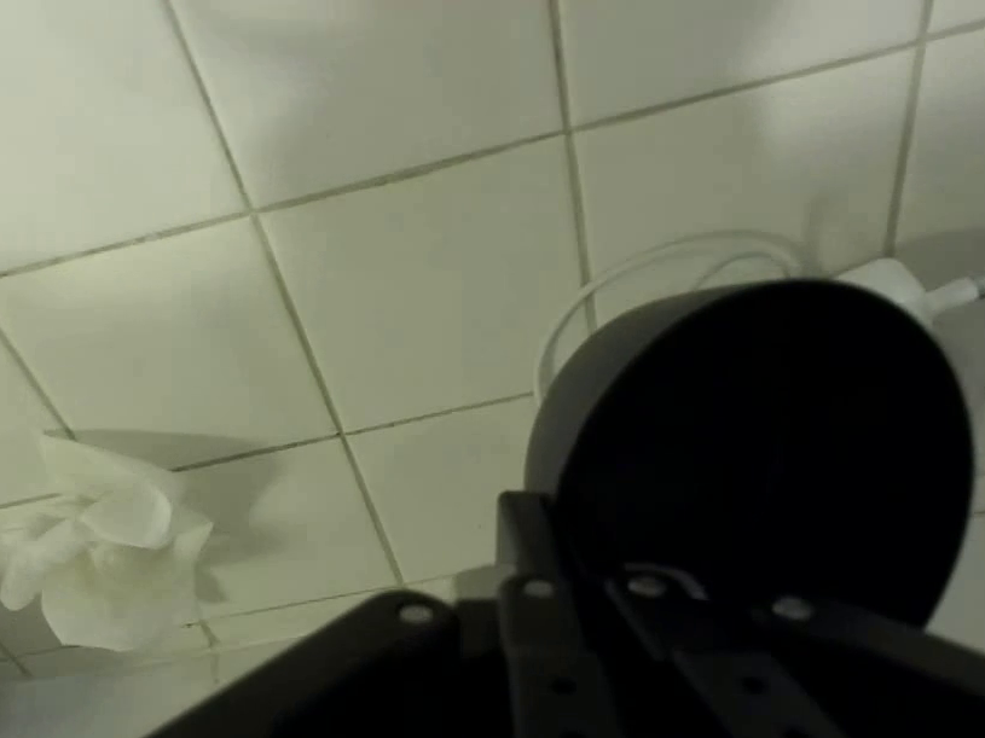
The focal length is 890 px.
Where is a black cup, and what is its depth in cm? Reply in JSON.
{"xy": [759, 448], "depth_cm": 20.5}
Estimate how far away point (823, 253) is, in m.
0.336
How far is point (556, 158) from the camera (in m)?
0.304
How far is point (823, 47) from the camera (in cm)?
28.1
